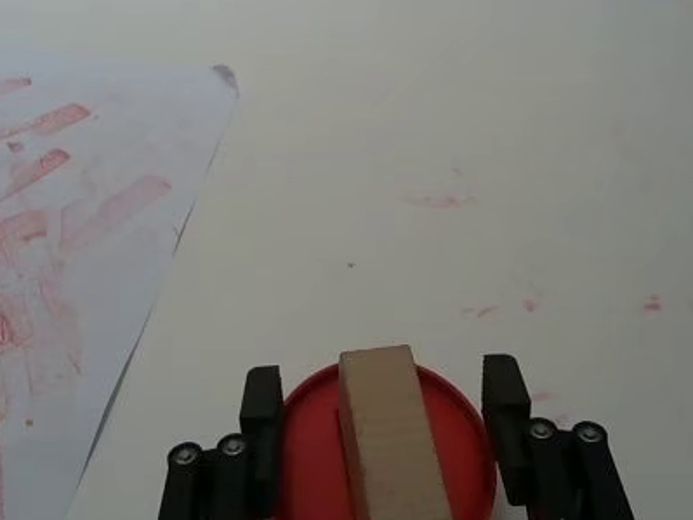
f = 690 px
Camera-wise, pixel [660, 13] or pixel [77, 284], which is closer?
pixel [77, 284]

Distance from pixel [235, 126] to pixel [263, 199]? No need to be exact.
44 mm

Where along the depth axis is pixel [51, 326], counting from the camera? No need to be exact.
229 mm

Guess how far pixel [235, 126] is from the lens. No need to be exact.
291 mm

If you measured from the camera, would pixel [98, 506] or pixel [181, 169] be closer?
pixel [98, 506]

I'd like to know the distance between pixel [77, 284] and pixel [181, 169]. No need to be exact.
63 mm

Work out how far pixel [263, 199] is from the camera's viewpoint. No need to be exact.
266 mm

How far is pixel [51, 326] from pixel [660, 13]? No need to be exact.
326 mm

